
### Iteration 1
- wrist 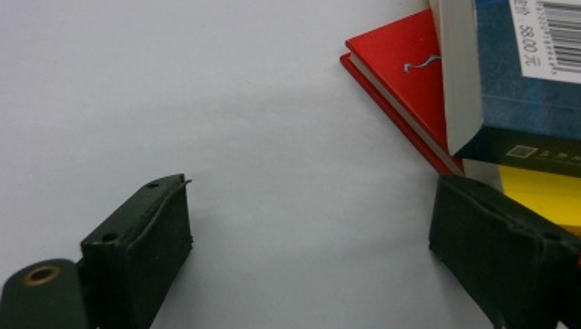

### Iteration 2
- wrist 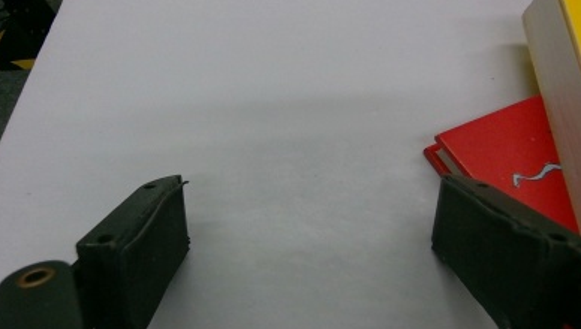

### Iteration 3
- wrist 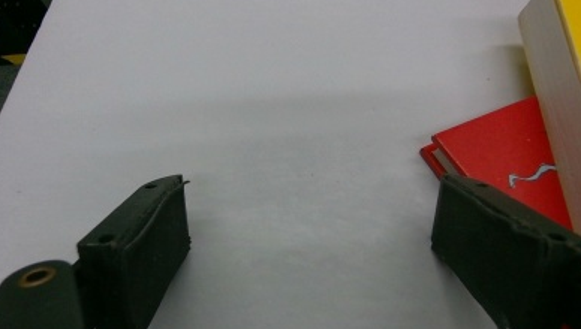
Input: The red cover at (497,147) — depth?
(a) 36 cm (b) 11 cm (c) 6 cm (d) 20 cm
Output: (b)
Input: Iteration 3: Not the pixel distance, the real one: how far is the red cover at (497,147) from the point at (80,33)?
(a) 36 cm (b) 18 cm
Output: (b)
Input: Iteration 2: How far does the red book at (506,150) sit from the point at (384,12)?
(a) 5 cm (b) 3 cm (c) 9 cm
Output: (c)
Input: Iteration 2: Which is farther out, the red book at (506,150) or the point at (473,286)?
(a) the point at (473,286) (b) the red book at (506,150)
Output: (b)
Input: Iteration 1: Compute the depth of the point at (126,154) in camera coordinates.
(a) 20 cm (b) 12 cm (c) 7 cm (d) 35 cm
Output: (b)
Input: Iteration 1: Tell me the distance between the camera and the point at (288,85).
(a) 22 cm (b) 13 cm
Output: (b)
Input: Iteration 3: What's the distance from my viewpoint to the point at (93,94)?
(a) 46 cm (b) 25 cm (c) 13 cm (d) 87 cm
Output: (c)
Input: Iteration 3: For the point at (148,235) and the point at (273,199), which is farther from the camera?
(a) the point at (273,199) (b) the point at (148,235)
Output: (a)
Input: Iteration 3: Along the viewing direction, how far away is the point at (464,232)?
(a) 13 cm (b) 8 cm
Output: (b)
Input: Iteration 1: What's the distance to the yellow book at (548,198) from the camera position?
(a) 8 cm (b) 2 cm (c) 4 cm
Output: (a)
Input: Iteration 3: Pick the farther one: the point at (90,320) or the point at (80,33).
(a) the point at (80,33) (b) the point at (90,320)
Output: (a)
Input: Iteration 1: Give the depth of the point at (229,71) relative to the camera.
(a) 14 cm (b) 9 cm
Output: (a)
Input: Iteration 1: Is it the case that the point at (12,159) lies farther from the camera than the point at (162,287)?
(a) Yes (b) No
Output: (a)
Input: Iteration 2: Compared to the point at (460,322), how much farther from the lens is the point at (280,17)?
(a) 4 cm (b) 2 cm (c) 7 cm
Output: (c)
